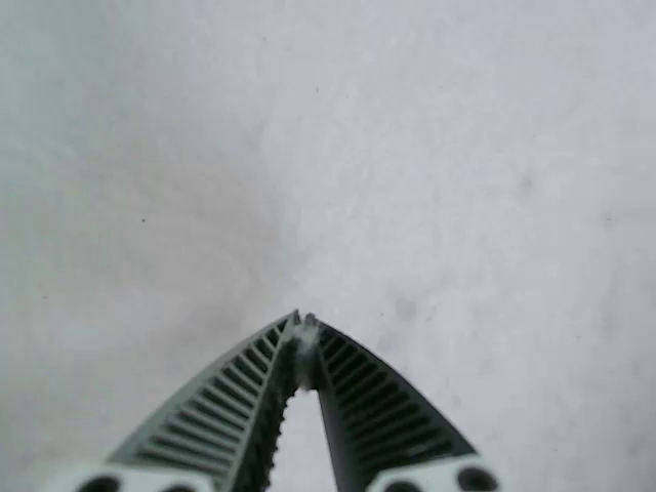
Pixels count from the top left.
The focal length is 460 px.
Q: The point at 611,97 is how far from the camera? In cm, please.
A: Somewhere near 15.2 centimeters.
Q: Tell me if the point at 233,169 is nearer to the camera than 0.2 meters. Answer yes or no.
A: Yes.
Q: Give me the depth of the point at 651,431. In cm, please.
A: 15.2 centimeters, roughly.
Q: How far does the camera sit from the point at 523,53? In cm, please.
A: The point at 523,53 sits about 15.0 centimeters away.
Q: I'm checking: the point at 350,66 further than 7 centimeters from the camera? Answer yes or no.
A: Yes.
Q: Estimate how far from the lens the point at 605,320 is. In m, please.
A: It's about 0.152 meters away.
